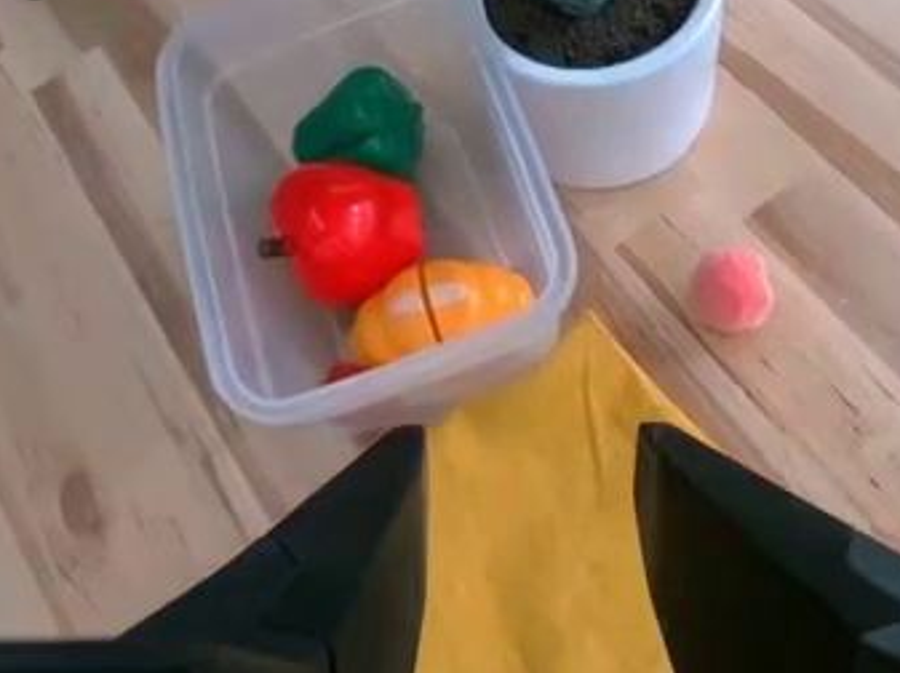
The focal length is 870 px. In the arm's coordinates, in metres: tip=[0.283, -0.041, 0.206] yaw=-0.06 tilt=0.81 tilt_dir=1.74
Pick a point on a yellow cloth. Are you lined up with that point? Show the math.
Yellow cloth: at (540, 644)
Going straight down, the gripper lands at: (639, 614)
Offset right in the picture ≈ -0.033 m
Offset up in the picture ≈ -0.010 m
Picture right, in the arm's axes = (cos(yaw), sin(yaw)) = (cos(-0.06), sin(-0.06)) = (0.998, -0.060)
Picture up, in the arm's axes = (-sin(yaw), cos(yaw)) = (0.060, 0.998)
Move = offset right * picture right + offset up * picture up = -0.033 * (0.998, -0.060) + (-0.010) * (0.060, 0.998) = (-0.034, -0.008) m
New position = tip + move = (0.283, -0.041) + (-0.034, -0.008) = (0.249, -0.049) m
Distance to move = sqrt((-0.034)^2 + (-0.008)^2) = 0.035 m
Lined up (within 0.02 m)? 0.035 >= 0.02, so no
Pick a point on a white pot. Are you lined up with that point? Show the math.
White pot: at (618, 113)
Going straight down, the gripper lands at: (639, 614)
Offset right in the picture ≈ 0.009 m, after correcting for the viewing angle (in raw pixels, the point is left of the landing spot)
Offset up in the picture ≈ 0.169 m
Picture right, in the arm's axes = (cos(yaw), sin(yaw)) = (cos(-0.06), sin(-0.06)) = (0.998, -0.060)
Picture up, in the arm's axes = (-sin(yaw), cos(yaw)) = (0.060, 0.998)
Move = offset right * picture right + offset up * picture up = 0.009 * (0.998, -0.060) + 0.169 * (0.060, 0.998) = (0.019, 0.168) m
New position = tip + move = (0.283, -0.041) + (0.019, 0.168) = (0.302, 0.127) m
Distance to move = sqrt(0.019^2 + 0.168^2) = 0.169 m
Lined up (within 0.02 m)? 0.169 >= 0.02, so no
